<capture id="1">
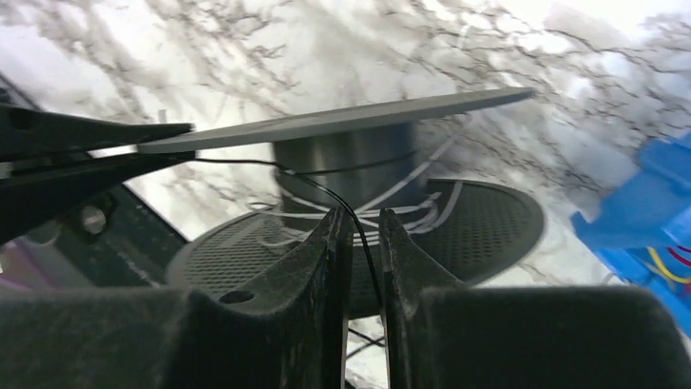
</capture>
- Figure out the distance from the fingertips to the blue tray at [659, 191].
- 162mm.
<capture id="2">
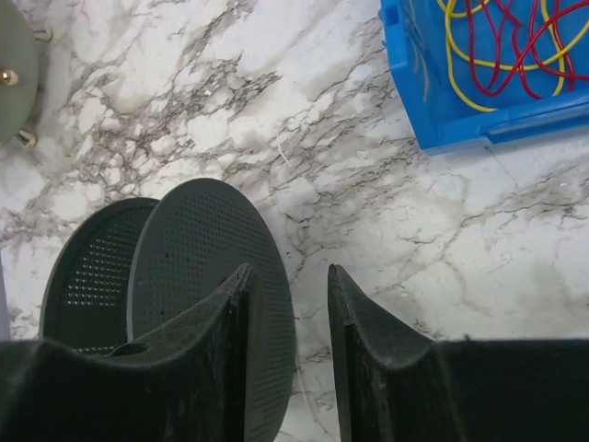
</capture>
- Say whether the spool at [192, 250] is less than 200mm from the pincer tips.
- Yes.
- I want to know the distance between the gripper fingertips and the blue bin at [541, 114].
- 192mm.
